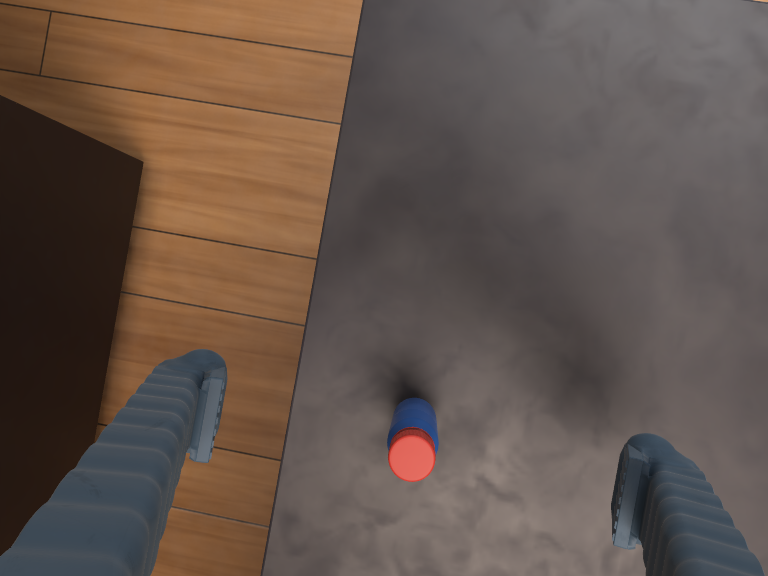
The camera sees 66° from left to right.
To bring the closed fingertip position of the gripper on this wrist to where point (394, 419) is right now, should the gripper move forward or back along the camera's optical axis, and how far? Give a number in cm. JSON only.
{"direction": "forward", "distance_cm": 2.2}

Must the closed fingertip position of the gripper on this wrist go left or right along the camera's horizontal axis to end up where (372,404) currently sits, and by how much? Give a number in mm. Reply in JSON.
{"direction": "left", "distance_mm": 22}

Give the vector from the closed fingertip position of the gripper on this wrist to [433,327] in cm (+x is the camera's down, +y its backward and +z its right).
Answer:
(-5.0, -6.3, 1.4)

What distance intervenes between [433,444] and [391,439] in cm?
2.2

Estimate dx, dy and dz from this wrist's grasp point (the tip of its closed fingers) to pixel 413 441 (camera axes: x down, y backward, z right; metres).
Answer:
(-0.004, 0.023, -0.002)

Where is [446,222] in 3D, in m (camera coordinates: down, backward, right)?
(-0.039, -0.357, 0.038)

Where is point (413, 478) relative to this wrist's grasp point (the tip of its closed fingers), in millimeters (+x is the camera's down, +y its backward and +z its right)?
(13, 23, -2)

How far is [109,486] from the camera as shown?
0.427ft

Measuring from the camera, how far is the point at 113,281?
3.606ft

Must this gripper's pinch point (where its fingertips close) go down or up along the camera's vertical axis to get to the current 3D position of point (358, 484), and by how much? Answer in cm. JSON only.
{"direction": "down", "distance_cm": 4.5}

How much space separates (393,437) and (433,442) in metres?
0.019

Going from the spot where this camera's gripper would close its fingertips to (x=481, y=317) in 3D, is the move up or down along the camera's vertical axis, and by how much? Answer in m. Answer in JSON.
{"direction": "up", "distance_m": 0.056}

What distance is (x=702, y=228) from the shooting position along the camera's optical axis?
0.347 m

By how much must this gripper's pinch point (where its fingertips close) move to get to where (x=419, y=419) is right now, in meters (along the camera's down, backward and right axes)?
(-0.008, -0.004, 0.002)

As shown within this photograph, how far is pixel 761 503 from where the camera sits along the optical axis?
1.126ft

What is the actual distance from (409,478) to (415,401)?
0.246 feet

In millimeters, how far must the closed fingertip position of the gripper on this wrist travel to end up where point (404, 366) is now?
70

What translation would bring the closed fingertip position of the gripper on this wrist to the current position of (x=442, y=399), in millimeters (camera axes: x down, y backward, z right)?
(-7, -63, 20)

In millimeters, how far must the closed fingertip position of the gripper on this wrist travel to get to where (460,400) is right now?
69

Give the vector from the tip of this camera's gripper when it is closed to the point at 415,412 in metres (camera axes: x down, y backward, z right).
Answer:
(-0.009, -0.018, 0.001)
